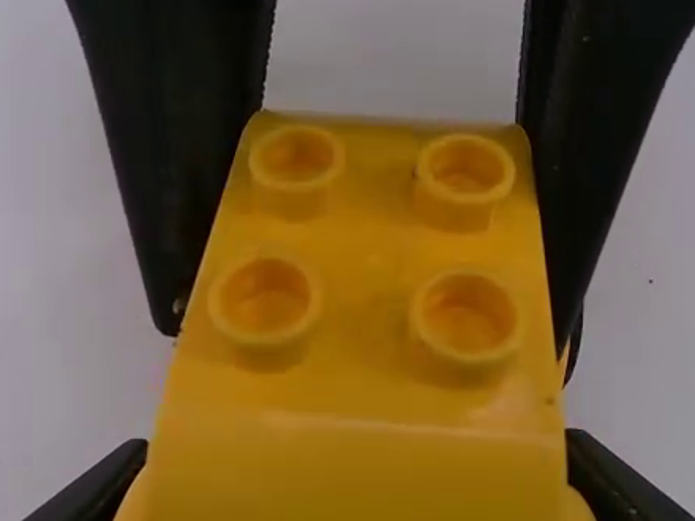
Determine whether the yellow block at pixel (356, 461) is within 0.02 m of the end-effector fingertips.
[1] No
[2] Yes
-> 1
